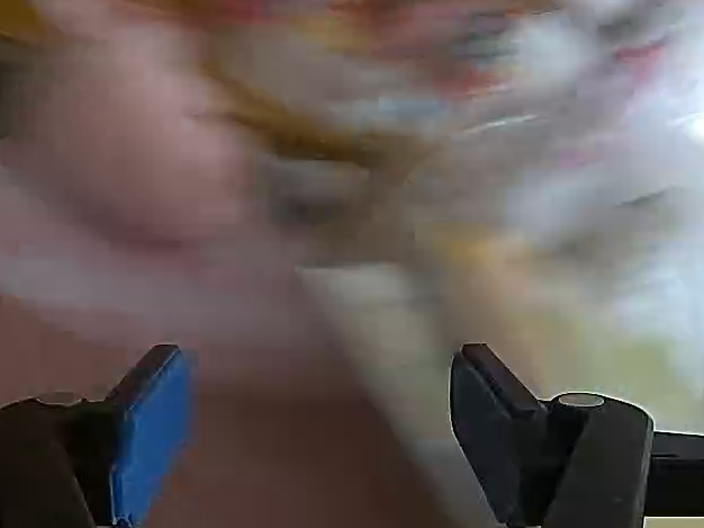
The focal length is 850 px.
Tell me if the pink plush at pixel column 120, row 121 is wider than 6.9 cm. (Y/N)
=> Y.
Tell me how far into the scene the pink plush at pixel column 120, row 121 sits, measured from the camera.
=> 33.3 cm.
